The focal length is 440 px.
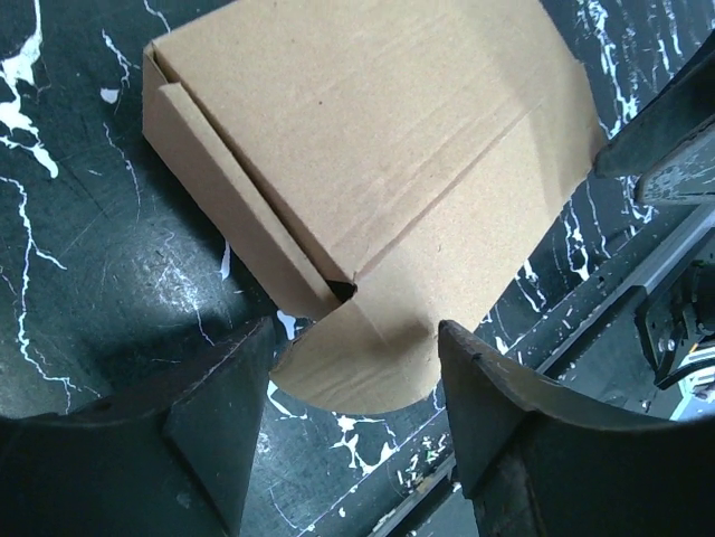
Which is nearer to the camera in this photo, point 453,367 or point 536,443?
point 536,443

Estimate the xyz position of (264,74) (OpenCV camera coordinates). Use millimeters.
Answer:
(-29, -61, 133)

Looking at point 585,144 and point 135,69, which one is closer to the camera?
point 135,69

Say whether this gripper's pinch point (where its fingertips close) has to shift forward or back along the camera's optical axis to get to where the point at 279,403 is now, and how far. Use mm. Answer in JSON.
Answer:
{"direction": "forward", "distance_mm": 40}

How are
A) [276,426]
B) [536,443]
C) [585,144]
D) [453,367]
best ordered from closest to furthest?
[536,443]
[453,367]
[276,426]
[585,144]

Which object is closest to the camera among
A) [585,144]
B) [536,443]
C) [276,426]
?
[536,443]

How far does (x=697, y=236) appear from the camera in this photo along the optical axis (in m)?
0.432

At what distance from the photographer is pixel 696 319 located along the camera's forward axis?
0.384m

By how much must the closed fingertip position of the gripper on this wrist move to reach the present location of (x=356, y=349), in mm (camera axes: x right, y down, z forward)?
(1, 5, -9)

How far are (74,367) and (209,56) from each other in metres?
0.113

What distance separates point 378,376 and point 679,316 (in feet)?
1.163

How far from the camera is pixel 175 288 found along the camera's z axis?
168mm

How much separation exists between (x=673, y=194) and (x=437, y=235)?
0.106 m

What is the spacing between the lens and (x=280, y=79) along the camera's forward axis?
0.135 meters

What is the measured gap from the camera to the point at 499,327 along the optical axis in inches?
10.58

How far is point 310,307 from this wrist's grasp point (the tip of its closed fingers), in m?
0.017

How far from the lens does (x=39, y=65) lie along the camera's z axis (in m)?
0.147

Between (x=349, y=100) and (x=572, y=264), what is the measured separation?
0.776 ft

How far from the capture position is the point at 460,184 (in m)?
0.167

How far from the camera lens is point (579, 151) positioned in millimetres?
219

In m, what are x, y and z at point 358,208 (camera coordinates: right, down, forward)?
(0.000, -0.021, 0.143)

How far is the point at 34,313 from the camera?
5.66 inches

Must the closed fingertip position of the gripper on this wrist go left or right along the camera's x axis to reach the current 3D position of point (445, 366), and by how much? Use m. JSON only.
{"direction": "right", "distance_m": 0.029}

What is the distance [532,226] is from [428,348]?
0.270 ft

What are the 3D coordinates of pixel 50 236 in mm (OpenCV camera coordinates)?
(-105, -12, 147)

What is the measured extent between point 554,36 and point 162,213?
200mm

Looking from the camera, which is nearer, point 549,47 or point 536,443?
point 536,443
